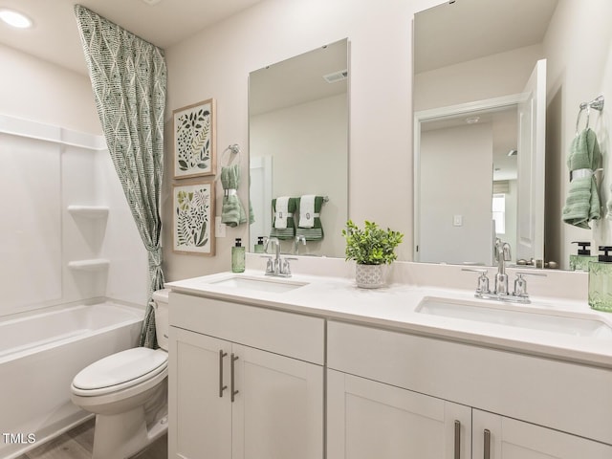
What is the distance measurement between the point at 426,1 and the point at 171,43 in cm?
177

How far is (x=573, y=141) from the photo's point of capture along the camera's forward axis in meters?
1.06

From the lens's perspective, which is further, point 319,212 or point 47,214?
point 47,214

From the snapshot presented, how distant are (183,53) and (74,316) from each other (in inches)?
89.5

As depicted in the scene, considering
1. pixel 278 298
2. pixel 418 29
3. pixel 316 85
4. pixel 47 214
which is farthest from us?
pixel 47 214

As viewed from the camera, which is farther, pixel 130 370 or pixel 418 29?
pixel 130 370

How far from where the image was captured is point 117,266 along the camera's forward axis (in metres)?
2.62

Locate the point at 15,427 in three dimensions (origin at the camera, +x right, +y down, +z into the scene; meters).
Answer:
(-1.59, 1.09, 1.64)

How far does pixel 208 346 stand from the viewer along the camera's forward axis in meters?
1.26

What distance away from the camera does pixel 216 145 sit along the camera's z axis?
196 cm

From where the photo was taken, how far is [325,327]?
99 centimetres

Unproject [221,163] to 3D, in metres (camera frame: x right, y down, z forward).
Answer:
(-0.55, -0.43, 1.95)

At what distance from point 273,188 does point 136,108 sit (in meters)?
1.10

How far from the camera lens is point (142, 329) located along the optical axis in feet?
6.91

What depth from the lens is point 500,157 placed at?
3.92ft

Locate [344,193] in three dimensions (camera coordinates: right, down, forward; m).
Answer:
(0.20, -0.18, 1.53)

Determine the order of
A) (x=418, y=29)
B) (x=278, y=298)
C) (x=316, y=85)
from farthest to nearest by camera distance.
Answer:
(x=316, y=85) → (x=418, y=29) → (x=278, y=298)

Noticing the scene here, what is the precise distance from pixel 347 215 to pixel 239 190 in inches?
28.8

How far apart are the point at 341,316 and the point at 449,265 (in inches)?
24.2

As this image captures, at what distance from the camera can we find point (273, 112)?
1731 mm

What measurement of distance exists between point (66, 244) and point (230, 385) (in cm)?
220

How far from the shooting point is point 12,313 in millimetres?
2174

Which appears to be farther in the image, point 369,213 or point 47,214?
point 47,214
